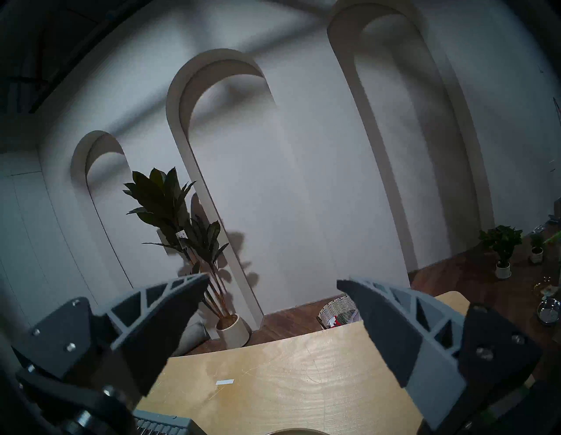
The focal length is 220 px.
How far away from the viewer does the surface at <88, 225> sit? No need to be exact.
6 feet.
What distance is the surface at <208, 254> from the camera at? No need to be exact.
5 feet.
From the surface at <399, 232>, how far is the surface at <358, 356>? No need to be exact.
5 feet.
